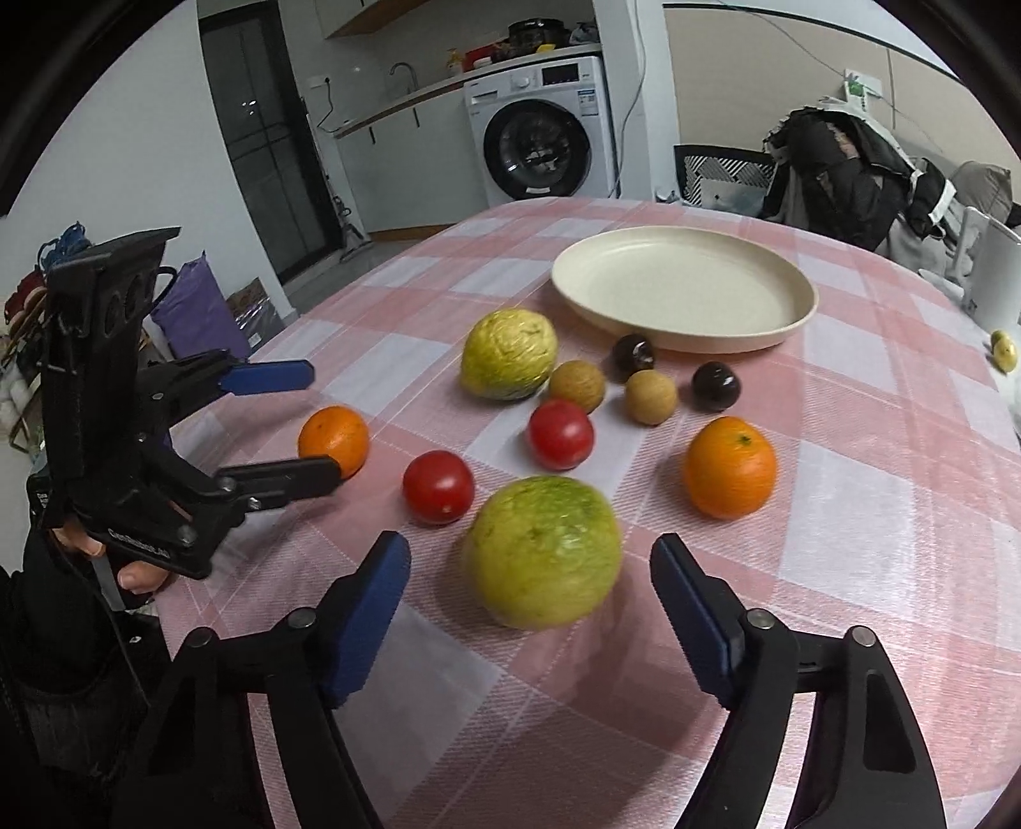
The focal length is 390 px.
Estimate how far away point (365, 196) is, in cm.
220.4
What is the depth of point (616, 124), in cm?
118.9
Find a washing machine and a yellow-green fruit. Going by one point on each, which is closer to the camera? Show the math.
Washing machine: at (540, 130), depth ~ 134.0 cm
Yellow-green fruit: at (543, 551), depth ~ 10.9 cm
Depths: 10.9 < 134.0
Answer: yellow-green fruit
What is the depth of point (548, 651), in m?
0.131
